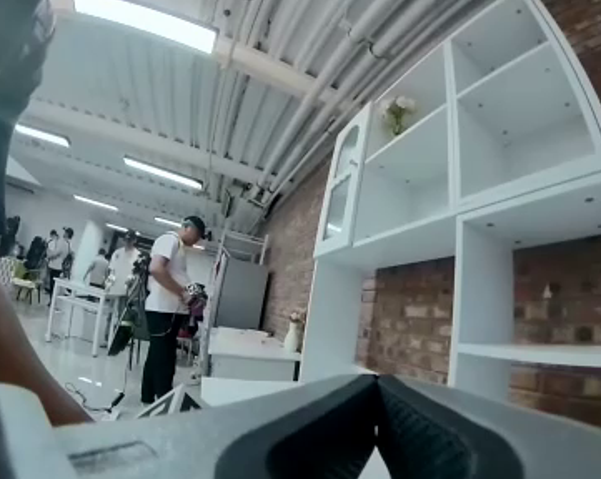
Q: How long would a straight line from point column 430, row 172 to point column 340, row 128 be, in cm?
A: ~151.0 cm.
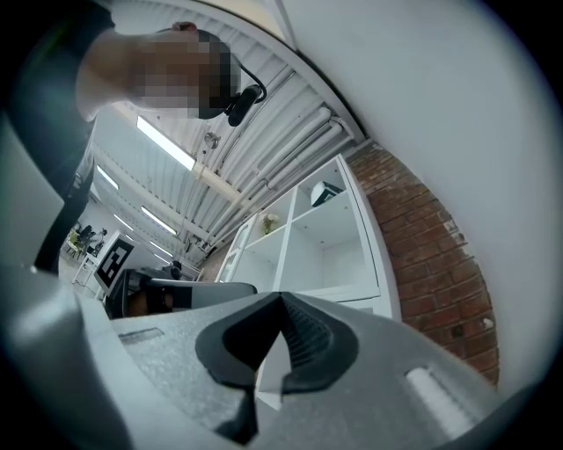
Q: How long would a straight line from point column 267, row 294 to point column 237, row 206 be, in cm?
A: ~201.4 cm.
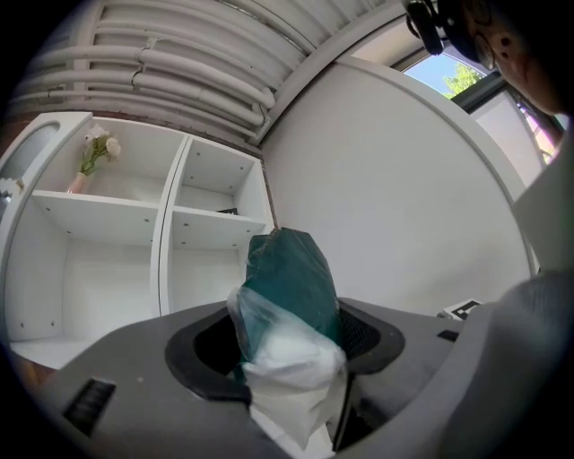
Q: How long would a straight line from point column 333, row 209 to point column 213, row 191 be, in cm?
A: ~60.1 cm.
